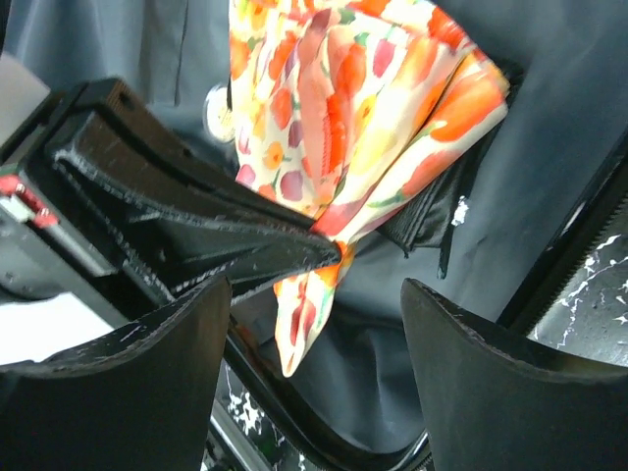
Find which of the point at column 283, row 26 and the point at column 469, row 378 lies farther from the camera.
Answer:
The point at column 283, row 26 is more distant.
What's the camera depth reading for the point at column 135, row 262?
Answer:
5.8 in or so.
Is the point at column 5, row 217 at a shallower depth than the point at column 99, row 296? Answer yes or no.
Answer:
Yes.
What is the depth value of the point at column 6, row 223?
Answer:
About 4.7 in from the camera.
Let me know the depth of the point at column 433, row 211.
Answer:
9.4 in from the camera.
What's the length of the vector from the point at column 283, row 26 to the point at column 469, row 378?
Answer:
My estimate is 8.8 in.
